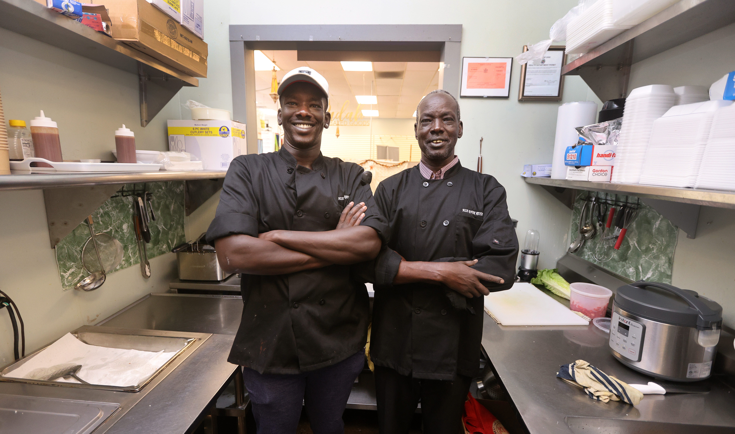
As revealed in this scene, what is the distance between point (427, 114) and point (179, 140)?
56.2 inches

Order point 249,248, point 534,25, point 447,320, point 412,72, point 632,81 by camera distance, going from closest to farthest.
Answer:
point 249,248 < point 447,320 < point 632,81 < point 534,25 < point 412,72

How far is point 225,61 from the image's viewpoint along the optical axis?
2012 millimetres

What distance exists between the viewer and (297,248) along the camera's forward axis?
98cm

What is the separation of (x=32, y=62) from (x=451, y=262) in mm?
1707

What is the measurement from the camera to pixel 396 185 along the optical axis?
127cm

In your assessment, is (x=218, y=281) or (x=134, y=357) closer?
(x=134, y=357)

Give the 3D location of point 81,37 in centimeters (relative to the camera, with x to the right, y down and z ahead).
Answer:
(-101, -63, 109)

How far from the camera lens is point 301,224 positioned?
108 centimetres

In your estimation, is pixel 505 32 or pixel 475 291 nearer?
pixel 475 291

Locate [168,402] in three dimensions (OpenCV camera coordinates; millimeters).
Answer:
(-622, 582, 969)

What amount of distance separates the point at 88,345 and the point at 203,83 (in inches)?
62.9

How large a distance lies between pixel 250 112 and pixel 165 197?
2.52ft

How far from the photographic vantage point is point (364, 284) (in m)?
1.22

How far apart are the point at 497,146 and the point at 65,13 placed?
6.78 ft

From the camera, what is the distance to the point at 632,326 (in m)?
1.11

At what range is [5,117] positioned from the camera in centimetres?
111

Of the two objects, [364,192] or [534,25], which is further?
[534,25]

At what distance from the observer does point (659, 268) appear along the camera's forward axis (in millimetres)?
1425

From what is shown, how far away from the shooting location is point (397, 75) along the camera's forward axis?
4.94 meters

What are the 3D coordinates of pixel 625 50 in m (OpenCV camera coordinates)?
(1.17, -0.75, 1.40)

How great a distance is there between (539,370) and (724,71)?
4.29 ft

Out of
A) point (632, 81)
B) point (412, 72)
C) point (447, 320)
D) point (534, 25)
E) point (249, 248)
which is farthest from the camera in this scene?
point (412, 72)
